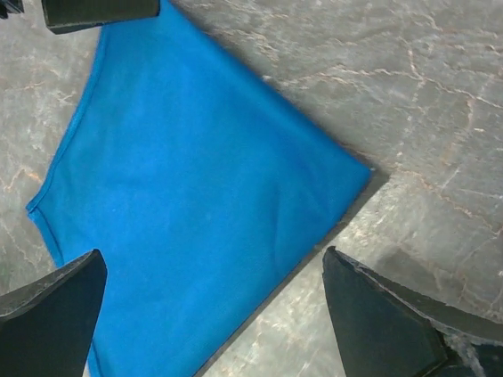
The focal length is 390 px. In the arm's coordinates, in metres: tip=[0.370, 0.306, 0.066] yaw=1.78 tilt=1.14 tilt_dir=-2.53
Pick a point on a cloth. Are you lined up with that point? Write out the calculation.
Cloth: pixel (201, 184)
Spot straight below the gripper: (287, 257)
Offset right in the image ≈ -0.058 m
Offset up in the image ≈ 0.043 m
Image right, in the arm's axes = (cos(yaw), sin(yaw)) = (cos(1.78), sin(1.78)) = (-0.208, 0.978)
Image up, in the arm's axes = (-sin(yaw), cos(yaw)) = (-0.978, -0.208)
Move = offset right × image right + offset up × image up = -0.058 × (-0.208, 0.978) + 0.043 × (-0.978, -0.208) = (-0.030, -0.066) m
Target = tip + move = (0.370, 0.306) + (-0.030, -0.066) = (0.340, 0.240) m
Length of the move = √((-0.030)² + (-0.066)²) = 0.072 m
Lined up (within 0.02 m)? 0.072 ≥ 0.02, so no
